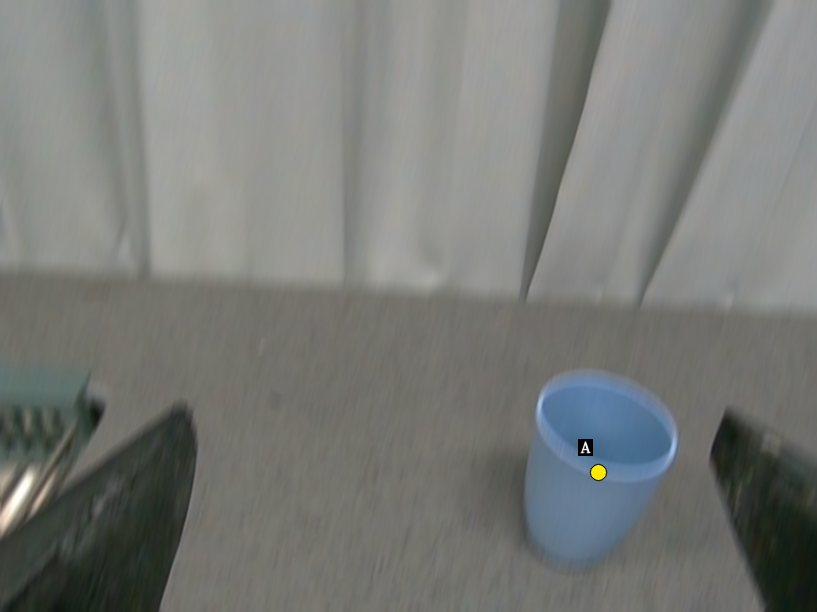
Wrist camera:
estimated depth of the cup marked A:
0.325 m
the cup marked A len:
0.117 m
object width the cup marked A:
0.075 m
